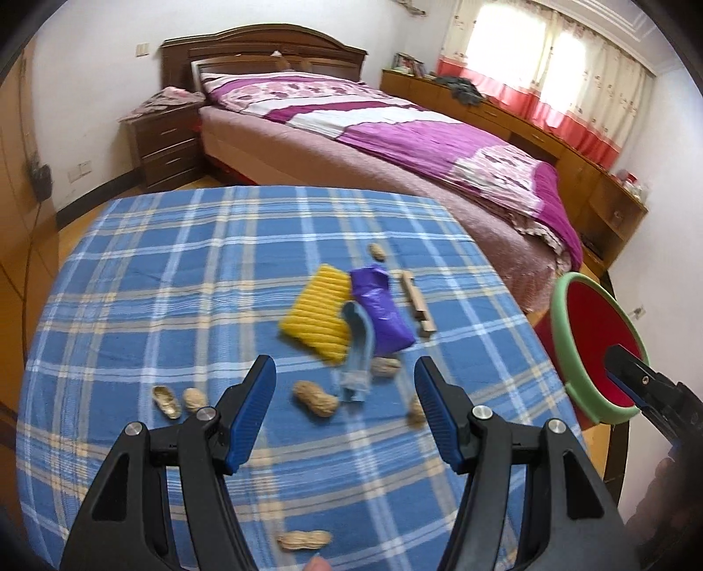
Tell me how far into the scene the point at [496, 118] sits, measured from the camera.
2113 millimetres
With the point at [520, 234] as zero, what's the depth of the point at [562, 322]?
-374 millimetres
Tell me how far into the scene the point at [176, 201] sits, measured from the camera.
310 millimetres
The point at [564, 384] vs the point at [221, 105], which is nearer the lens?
The point at [564, 384]
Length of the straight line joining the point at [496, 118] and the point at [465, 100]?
378 millimetres
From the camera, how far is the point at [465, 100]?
2164 millimetres
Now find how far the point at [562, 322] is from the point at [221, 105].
1748 millimetres
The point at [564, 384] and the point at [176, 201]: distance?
558 millimetres
